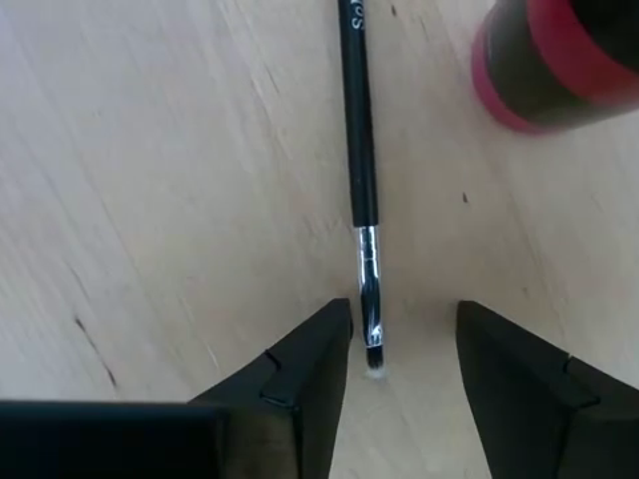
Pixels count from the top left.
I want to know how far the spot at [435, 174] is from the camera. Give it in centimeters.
9.2 centimeters from the camera.
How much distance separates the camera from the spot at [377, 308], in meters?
Around 0.098 meters.
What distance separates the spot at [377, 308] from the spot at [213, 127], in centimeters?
Roughly 5.4 centimeters in a straight line.
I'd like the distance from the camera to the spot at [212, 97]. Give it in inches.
It's about 3.7 inches away.
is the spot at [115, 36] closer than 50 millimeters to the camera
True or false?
false
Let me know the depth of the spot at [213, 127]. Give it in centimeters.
The camera is 9.6 centimeters from the spot at [213, 127].
